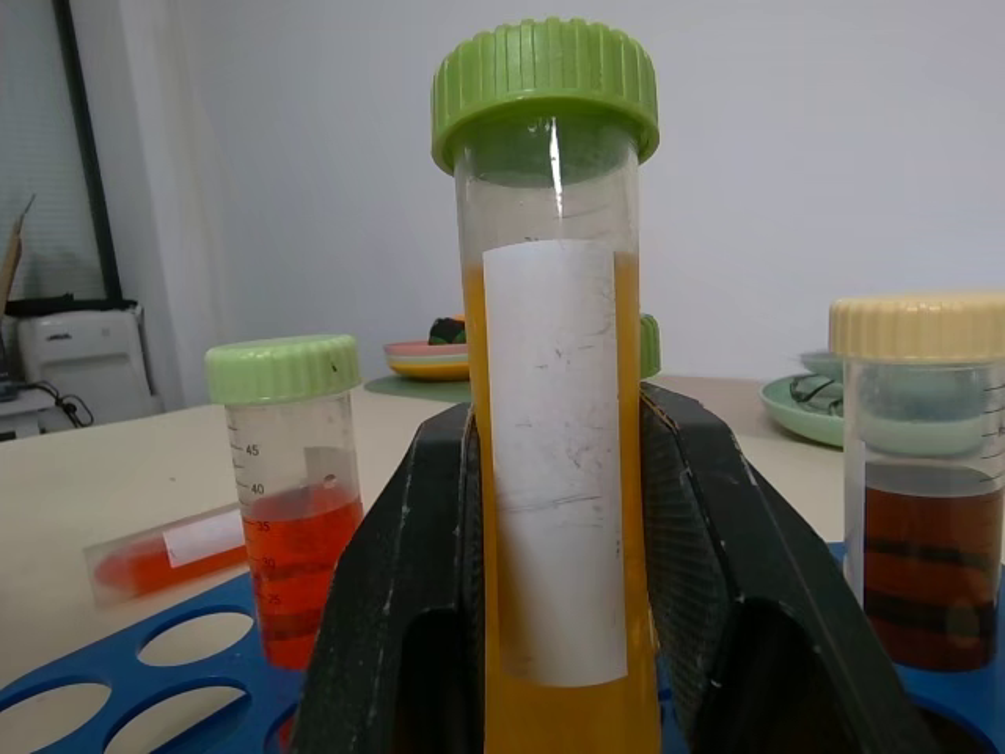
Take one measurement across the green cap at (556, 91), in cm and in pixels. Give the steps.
Actual size: about 3.1 cm
Endpoints: (432, 99), (655, 86)
Size in the image = sqrt((655 - 432)^2 + (99 - 86)^2) = 223 px
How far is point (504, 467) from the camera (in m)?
0.08
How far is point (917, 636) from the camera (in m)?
0.13
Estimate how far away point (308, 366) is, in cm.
13.6
